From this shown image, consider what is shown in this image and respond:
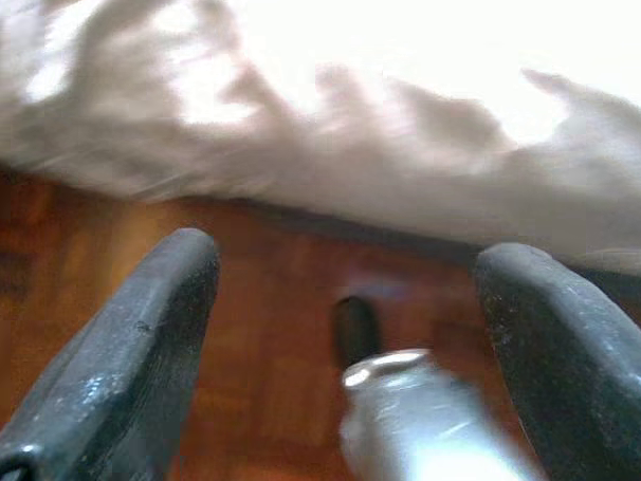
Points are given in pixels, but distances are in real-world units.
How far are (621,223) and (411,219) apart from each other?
0.126 meters

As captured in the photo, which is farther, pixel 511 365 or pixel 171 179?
pixel 171 179

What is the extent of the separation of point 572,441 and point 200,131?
241mm

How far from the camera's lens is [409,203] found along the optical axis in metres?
0.271

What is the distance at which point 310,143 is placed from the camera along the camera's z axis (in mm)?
247

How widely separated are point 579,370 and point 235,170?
23.7 centimetres

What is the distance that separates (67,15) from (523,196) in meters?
0.278

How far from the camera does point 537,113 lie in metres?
0.225

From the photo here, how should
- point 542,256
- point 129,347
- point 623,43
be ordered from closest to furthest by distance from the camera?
point 129,347 < point 542,256 < point 623,43

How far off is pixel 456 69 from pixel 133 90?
0.184 meters

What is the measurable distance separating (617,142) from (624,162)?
0.042ft

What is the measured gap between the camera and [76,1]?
0.745 feet

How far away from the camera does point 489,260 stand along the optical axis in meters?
0.094

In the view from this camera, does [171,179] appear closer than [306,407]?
Yes

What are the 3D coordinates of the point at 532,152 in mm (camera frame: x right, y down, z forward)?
(116, -48, 233)

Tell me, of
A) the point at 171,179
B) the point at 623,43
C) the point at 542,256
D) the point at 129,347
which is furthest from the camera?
the point at 171,179

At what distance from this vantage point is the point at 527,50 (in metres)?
0.221

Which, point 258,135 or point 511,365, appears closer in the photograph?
point 511,365

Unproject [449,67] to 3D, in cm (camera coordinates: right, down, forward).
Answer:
(6.8, -9.2, 22.4)

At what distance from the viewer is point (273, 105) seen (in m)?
0.241

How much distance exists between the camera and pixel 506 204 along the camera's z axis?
0.847 feet

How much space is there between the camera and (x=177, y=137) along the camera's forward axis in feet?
0.855

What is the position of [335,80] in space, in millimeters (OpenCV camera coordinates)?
(8, -88, 232)
